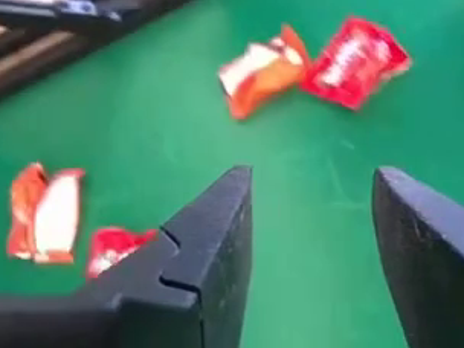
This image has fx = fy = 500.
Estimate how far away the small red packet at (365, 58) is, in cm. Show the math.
Actual size ≈ 7.9 cm
Opposite edges: (332, 101), (388, 30)
Size in pixels = √((388 − 332)² + (101 − 30)²) = 90 px
Depth = focal length × actual size / size in pixels = 500 × 7.9 / 90 = 43.9 cm
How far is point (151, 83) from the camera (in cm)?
47.1
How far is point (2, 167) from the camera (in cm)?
46.7
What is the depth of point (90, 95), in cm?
48.1
